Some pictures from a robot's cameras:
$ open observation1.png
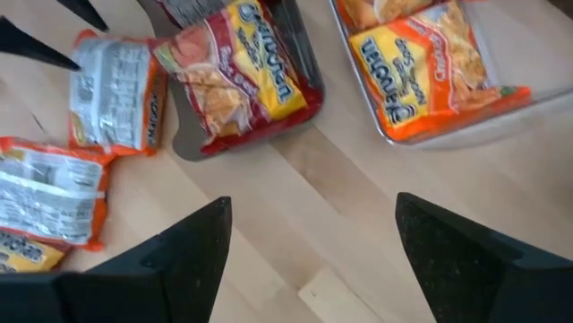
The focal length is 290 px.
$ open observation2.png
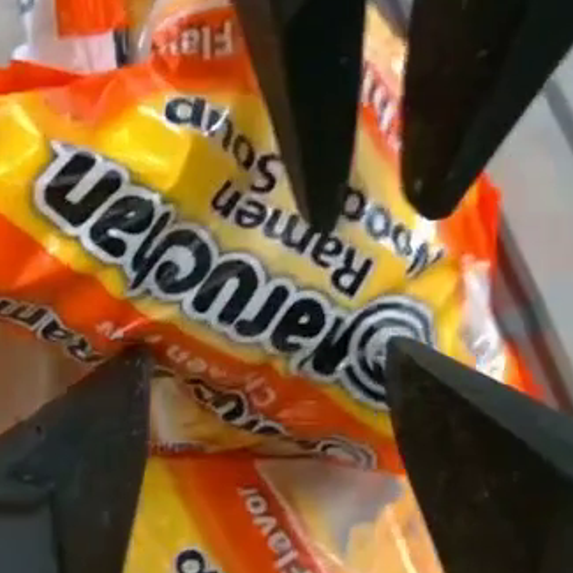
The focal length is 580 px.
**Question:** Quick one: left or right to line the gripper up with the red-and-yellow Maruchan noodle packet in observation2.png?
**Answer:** left

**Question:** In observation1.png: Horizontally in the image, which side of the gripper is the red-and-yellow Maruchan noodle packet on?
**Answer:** left

